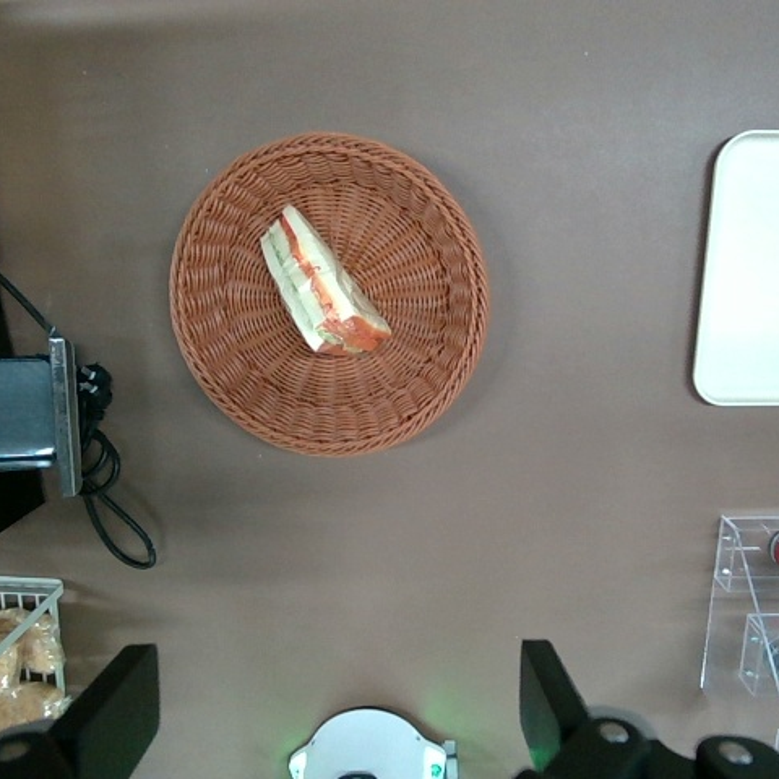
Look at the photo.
Please work out how wide the sandwich is. Tell me briefly. -> About 0.058 meters across.
Across, is the reddish-brown wicker basket bigger than 0.5 meters? Return a boolean. -> False
Which is further off, the reddish-brown wicker basket or the sandwich? Tell me briefly. -> The reddish-brown wicker basket is deeper.
